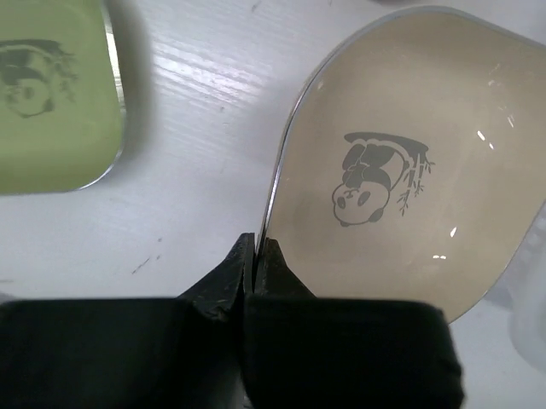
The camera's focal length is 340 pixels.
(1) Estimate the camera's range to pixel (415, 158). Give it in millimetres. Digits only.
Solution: 185
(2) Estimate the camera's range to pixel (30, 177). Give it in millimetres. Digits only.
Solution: 232
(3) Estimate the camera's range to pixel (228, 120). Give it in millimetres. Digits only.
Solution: 240
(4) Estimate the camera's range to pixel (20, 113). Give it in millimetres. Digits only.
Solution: 234
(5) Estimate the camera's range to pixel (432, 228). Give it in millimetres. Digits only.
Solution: 200
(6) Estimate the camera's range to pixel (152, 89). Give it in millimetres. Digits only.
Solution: 233
